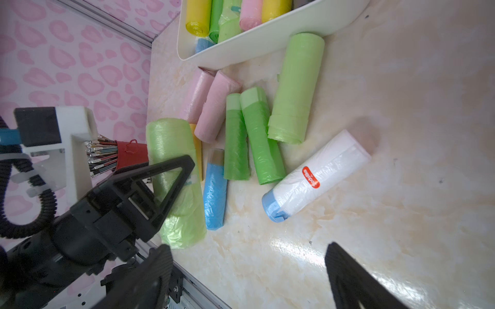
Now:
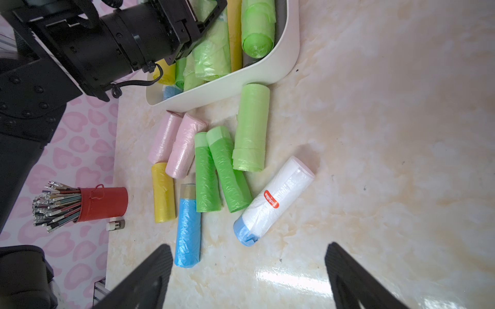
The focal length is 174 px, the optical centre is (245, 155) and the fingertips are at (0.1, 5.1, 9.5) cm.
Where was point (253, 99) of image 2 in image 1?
[303, 53]
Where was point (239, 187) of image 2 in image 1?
[272, 159]
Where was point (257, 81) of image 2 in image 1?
[310, 30]
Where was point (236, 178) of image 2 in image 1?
[270, 149]
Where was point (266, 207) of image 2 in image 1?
[304, 185]
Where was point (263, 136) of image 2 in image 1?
[309, 101]
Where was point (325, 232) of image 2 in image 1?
[371, 224]
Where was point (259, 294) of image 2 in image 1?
[281, 270]
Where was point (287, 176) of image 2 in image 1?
[336, 153]
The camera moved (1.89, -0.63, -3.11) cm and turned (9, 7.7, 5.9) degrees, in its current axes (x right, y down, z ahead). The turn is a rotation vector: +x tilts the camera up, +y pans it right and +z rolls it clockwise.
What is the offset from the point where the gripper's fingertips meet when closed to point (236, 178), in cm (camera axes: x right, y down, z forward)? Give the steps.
In image 1: (270, 149)
Lens distortion: small
Corrected for the turn = (270, 149) rotated by (-9, -7.7, -5.9) degrees = (247, 175)
Parallax in x = 247 - 236 = 11 px
Pixels from centre = 247 - 245 = 2 px
Depth = (focal length * move right - pixels from centre * move ahead) / parallax = (174 * 1.89 - 2 * (-3.11)) / 11 = (328.86 - (-6.22)) / 11 = 335.08 / 11 = 30.5 cm
Right of the camera: about -1.5 cm
Down from the camera: about 3.9 cm
From the fingertips = (right, down, depth) - fingertips = (-1.5, 3.9, 30.5) - (0.1, 5.1, 9.5) = (-1.6, -1.2, 21.0) cm
Between the fingers? no
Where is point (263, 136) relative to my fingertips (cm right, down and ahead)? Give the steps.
In image 1: (309, 101)
Lens distortion: small
Corrected for the turn = (309, 101) rotated by (-9, -7.7, -5.9) degrees = (278, 127)
Parallax in x = 278 - 263 = 15 px
Pixels from centre = 278 - 245 = 33 px
Depth = (focal length * move right - pixels from centre * move ahead) / parallax = (174 * 1.89 - 33 * (-3.11)) / 15 = (328.86 - (-102.63)) / 15 = 431.49 / 15 = 28.8 cm
Right of the camera: about 3.1 cm
Down from the camera: about -3.0 cm
From the fingertips = (right, down, depth) - fingertips = (3.1, -3.0, 28.8) - (0.1, 5.1, 9.5) = (3.0, -8.1, 19.3) cm
Between the fingers? no
